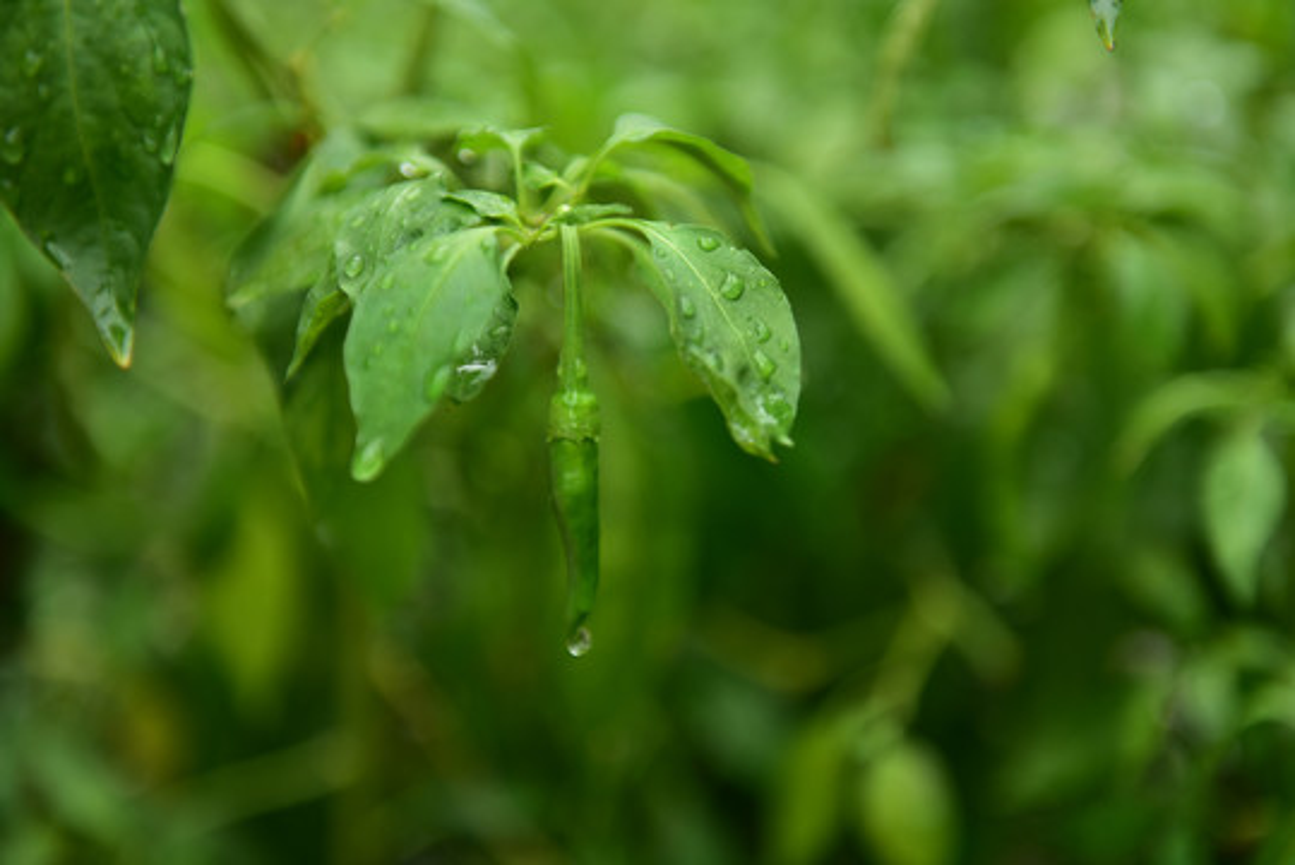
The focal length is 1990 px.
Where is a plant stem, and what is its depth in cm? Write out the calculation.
Pixel: (573, 315)
Edge pixels: (570, 227), (573, 390)
Span in pixels = √((573 − 570)² + (390 − 227)²) = 163 px
True span ≈ 2.9 cm
Distance from the camera = focal length × true span / span in pixels = 1990 × 2.9 / 163 = 35.4 cm
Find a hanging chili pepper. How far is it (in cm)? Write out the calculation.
Pixel: (577, 457)
Edge pixels: (568, 227), (577, 654)
Span in pixels = √((577 − 568)² + (654 − 227)²) = 427 px
True span ≈ 7.5 cm
Distance from the camera = focal length × true span / span in pixels = 1990 × 7.5 / 427 = 35.0 cm
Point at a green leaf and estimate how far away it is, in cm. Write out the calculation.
Pixel: (424, 335)
Edge pixels: (351, 472), (481, 229)
Span in pixels = √((481 − 351)² + (472 − 229)²) = 276 px
True span ≈ 4.6 cm
Distance from the camera = focal length × true span / span in pixels = 1990 × 4.6 / 276 = 33.2 cm
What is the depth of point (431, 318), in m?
0.33
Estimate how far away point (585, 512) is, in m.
0.34
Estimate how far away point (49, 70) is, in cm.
38.9
